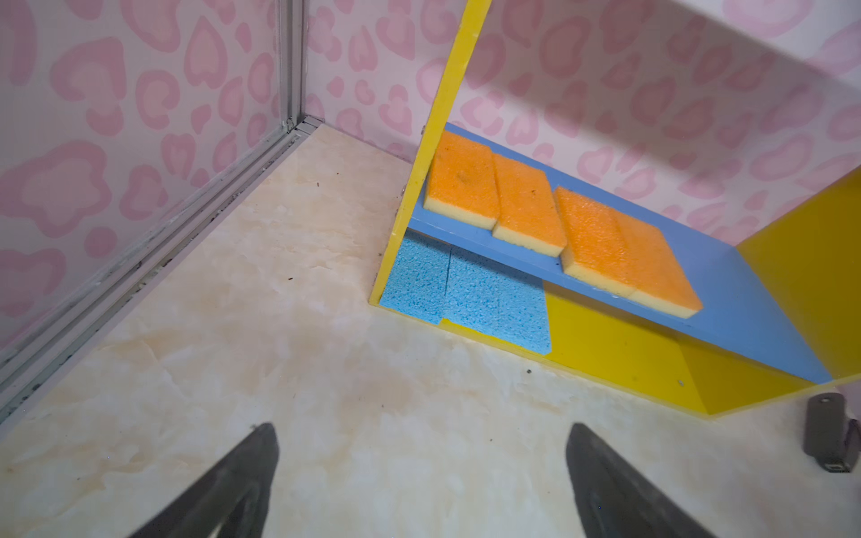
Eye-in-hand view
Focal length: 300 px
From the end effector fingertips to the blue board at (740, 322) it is 434 millimeters.
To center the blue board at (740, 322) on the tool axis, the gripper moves 363 millimeters to the right and 113 millimeters down.
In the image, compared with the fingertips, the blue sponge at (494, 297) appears higher.
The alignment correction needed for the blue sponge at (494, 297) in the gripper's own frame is 106 millimeters to the right and 128 millimeters down.
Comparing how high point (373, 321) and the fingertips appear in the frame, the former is higher.
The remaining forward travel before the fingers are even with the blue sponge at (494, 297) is 284 millimeters.
